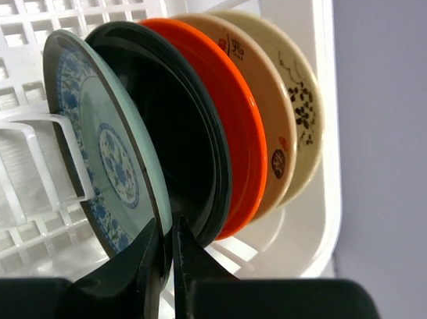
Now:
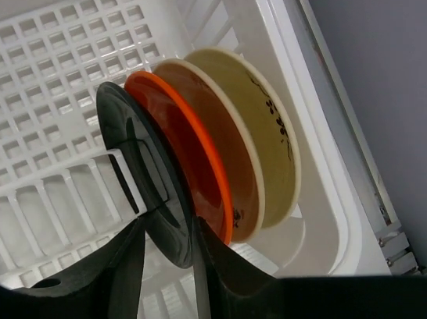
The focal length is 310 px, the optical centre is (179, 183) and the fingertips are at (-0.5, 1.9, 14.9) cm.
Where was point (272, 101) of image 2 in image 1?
[307, 87]
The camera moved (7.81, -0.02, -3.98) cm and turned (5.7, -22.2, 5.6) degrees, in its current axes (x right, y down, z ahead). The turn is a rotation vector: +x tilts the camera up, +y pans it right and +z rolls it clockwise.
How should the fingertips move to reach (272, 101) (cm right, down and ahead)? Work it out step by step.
Same point in image 1: (307, 87)
Lens distortion: small
Without the rotation = (307, 87) rotated by (-5.7, 22.2, -5.6) degrees = (464, 77)
Disparity in x = 464 - 272 = 192 px
Pixels from centre = 464 - 179 = 285 px
Depth = (focal length * move right - pixels from centre * move ahead) / disparity = (310 * 7.81 - 285 * (-3.98)) / 192 = (2421.1 - (-1134.3)) / 192 = 3555.4 / 192 = 18.5 cm
Right of the camera = (x - centre x) * depth / focal length = (272 - 179) * 18.5 / 310 = 5.5 cm
Down from the camera = (y - centre y) * depth / focal length = (101 - 183) * 18.5 / 310 = -4.9 cm
From the fingertips = (right, down, depth) - fingertips = (5.5, -4.9, 18.5) - (-0.5, 1.9, 14.9) = (6.0, -6.8, 3.6) cm
If I closed now, would that point be between the fingertips? no
